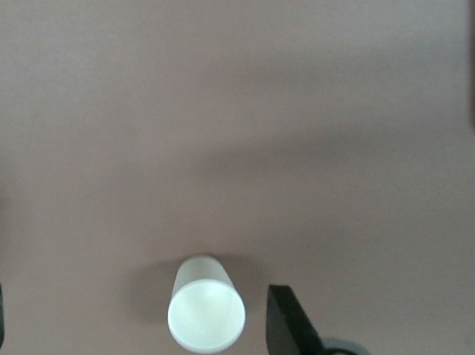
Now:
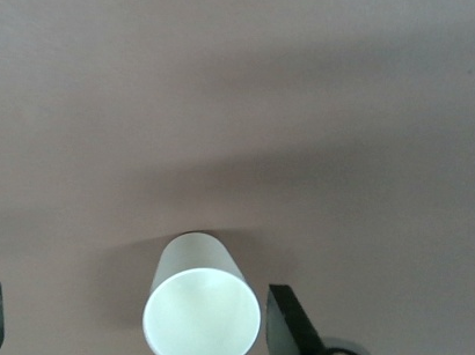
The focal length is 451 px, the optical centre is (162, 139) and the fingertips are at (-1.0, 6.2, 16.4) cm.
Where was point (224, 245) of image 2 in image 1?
[222, 266]
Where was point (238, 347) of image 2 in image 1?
[229, 337]
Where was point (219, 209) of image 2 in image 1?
[219, 239]
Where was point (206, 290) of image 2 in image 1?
[208, 298]
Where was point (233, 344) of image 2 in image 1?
[226, 334]
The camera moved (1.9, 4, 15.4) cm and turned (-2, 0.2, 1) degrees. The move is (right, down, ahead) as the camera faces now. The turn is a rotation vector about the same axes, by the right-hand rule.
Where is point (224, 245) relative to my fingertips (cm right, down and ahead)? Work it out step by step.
Match in image 1: (222, 266)
Lens distortion: small
With the camera's turn undone = (222, 266) rotated by (2, -0.2, -1) degrees = (222, 248)
Shift in y = 248 − 245 = 3 px, too small to triangulate
Depth by eye ≈ 36.2 cm
Right of the camera = (x − centre x) × depth ÷ focal length = (224 − 162) × 36.2 ÷ 451 = 5.0 cm
Down from the camera = (y − centre y) × depth ÷ focal length = (245 − 139) × 36.2 ÷ 451 = 8.5 cm
From the fingertips = (right, down, depth) − fingertips = (5.0, 8.5, 36.2) − (-1.0, 6.2, 16.4) = (6.0, 2.3, 19.8) cm
Between the fingers? no
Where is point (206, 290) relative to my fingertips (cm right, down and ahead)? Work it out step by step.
Match in image 1: (208, 298)
Lens distortion: small
With the camera's turn undone = (208, 298) rotated by (2, -0.2, -1) degrees = (208, 280)
Shift in y = 280 − 290 = -10 px
Pixels from centre = 280 − 139 = 141 px
Depth = (focal length × move down − pixels from centre × move ahead) ÷ shift = (451 × 4 − 141 × 15.4) ÷ (-10) = (1804 − 2171.4) ÷ (-10) = -367.4 ÷ (-10) = 36.7 cm
Right of the camera = (x − centre x) × depth ÷ focal length = (206 − 162) × 36.7 ÷ 451 = 3.6 cm
Down from the camera = (y − centre y) × depth ÷ focal length = (290 − 139) × 36.7 ÷ 451 = 12.3 cm
From the fingertips = (right, down, depth) − fingertips = (3.6, 12.3, 36.7) − (-1.0, 6.2, 16.4) = (4.6, 6.1, 20.3) cm
Between the fingers? no
